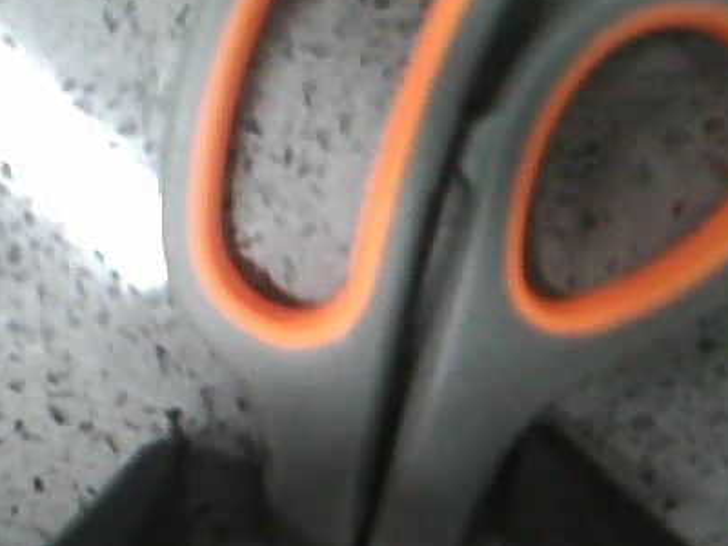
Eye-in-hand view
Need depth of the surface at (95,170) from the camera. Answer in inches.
~4.5 in

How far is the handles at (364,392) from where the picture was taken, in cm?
~11.2 cm

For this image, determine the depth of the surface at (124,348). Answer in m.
~0.120 m

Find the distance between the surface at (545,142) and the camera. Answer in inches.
~4.2 in

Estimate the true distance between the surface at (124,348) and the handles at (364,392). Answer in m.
~0.034 m

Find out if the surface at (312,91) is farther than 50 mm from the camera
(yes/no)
yes

